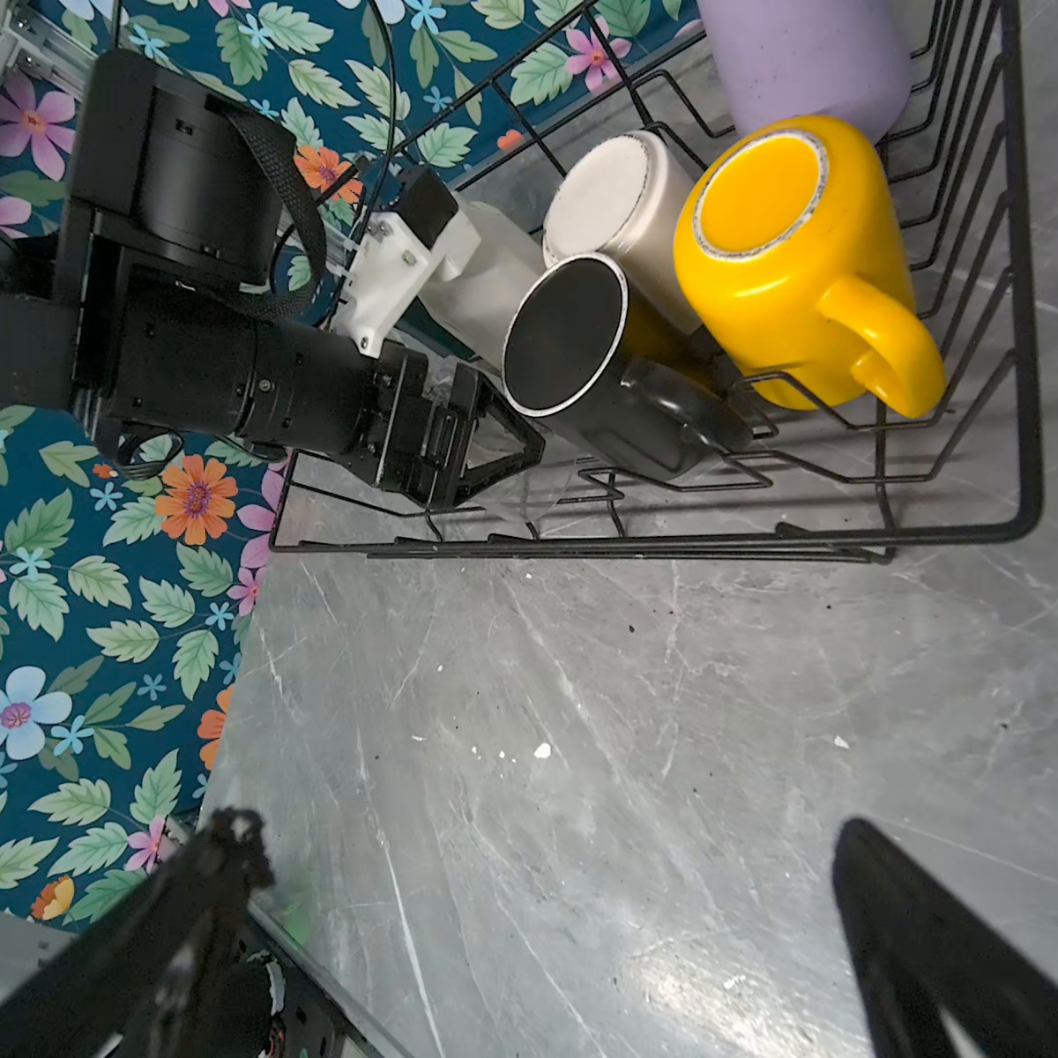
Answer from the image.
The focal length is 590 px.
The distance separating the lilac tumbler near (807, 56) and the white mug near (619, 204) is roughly 10.0 centimetres.
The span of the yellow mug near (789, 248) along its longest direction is 11.5 centimetres.
